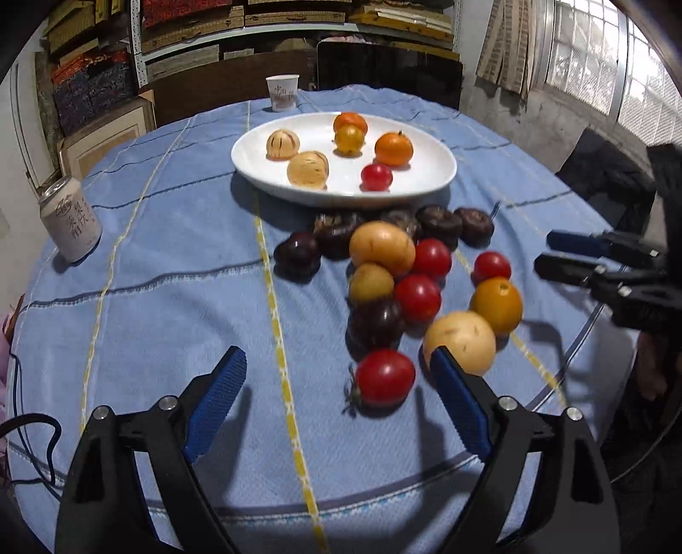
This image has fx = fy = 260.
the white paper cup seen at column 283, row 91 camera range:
17.5 in
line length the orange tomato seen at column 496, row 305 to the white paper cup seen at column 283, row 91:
22.1 in
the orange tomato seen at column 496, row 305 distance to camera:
5.3 in
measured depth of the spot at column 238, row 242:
8.1 in
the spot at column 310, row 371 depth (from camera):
5.5 in
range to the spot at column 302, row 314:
6.5 in
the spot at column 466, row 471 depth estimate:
3.8 in
